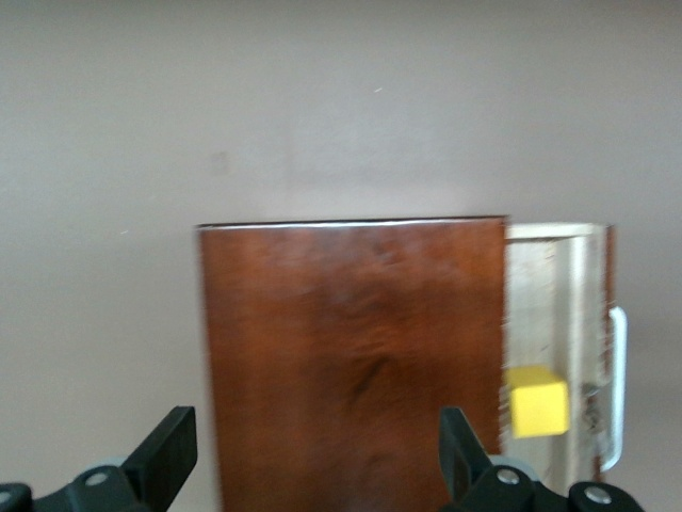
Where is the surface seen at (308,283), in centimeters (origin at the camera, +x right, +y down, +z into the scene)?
(-3.0, 1.9, 34.5)

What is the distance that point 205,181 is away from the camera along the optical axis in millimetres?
555

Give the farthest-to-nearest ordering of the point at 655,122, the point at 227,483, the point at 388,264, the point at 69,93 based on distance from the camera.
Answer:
the point at 69,93 → the point at 655,122 → the point at 227,483 → the point at 388,264

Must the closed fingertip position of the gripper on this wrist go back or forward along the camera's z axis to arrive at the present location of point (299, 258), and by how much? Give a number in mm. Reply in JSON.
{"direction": "forward", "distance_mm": 178}

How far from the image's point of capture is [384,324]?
344 millimetres

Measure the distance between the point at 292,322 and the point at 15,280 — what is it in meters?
0.50

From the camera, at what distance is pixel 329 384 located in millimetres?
355

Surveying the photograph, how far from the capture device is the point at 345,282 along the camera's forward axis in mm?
342

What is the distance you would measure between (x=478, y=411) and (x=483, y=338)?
0.209 feet

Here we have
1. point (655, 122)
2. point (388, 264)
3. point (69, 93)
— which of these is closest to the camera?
point (388, 264)

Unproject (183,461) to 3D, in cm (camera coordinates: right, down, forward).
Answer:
(-5.5, 6.8, 14.0)

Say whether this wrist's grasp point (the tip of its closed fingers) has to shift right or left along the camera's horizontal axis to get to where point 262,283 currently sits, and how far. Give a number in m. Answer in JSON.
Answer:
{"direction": "left", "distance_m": 0.058}

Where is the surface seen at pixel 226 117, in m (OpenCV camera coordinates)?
(-0.155, -0.188, 0.542)

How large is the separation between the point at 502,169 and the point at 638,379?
1.083 feet

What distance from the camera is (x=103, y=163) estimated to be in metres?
0.56

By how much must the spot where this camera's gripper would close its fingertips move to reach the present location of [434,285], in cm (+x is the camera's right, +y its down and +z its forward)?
(8.3, -4.2, 17.2)

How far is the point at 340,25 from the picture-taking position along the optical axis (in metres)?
0.52

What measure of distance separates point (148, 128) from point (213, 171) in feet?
0.35

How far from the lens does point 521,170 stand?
518 millimetres

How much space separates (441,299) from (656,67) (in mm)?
422

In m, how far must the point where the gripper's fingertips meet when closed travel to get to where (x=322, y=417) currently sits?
0.21

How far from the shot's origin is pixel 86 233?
1.896ft

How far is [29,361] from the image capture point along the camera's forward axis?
0.61 m

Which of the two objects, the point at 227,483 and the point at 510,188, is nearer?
the point at 227,483

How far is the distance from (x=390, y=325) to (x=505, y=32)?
0.40 metres

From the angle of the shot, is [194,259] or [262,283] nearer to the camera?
[262,283]
